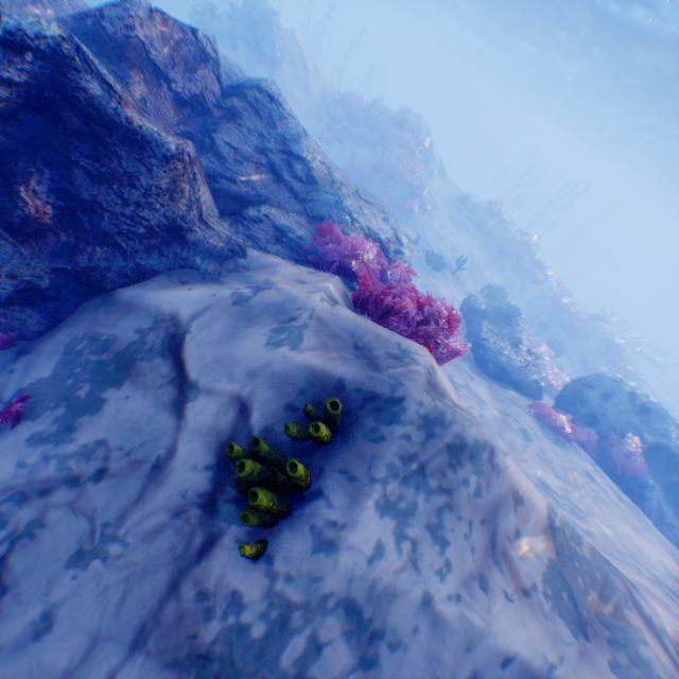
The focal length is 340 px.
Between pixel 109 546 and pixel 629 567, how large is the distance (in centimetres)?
742

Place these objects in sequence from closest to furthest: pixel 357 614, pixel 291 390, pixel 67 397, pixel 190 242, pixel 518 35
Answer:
1. pixel 357 614
2. pixel 291 390
3. pixel 67 397
4. pixel 190 242
5. pixel 518 35

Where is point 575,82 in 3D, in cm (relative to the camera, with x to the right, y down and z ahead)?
(2006, -2186, 2884)

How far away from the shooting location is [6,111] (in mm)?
3305

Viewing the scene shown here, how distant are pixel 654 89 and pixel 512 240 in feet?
39.8

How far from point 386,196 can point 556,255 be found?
41644mm

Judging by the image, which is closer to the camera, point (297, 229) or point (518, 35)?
point (297, 229)

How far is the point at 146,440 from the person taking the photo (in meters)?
3.25

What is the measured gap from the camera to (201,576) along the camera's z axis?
105 inches

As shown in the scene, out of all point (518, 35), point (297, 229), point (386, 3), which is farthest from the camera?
point (386, 3)

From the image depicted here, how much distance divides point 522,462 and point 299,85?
72.4ft

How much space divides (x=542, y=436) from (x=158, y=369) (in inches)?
344

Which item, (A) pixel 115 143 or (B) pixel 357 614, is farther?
(A) pixel 115 143

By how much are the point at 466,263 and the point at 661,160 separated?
100 feet

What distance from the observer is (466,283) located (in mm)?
18141

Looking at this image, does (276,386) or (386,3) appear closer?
(276,386)

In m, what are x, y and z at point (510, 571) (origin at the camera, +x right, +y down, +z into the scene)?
(1.47, 1.99, 2.91)

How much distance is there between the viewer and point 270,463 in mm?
2645

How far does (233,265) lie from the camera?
4918 millimetres

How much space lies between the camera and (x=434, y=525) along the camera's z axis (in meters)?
2.75

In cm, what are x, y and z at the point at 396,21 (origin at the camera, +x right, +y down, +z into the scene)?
(987, -5525, 5903)

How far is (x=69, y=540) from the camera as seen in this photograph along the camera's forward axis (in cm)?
298

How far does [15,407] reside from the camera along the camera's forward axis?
3.56 metres
